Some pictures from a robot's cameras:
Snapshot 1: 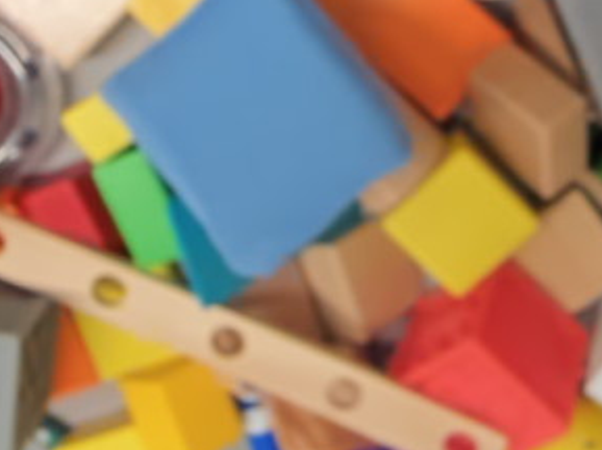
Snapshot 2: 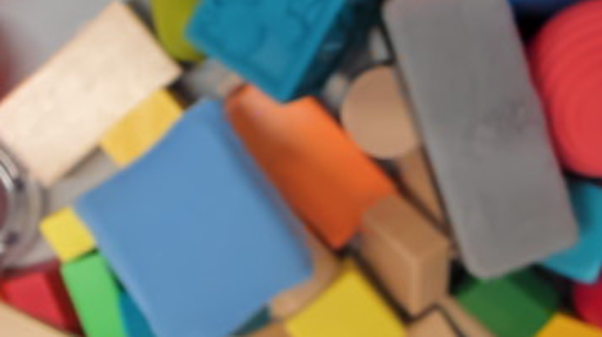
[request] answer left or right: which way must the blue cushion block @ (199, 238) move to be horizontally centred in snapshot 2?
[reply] right
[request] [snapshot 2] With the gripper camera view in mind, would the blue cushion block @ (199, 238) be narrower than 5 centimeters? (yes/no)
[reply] no
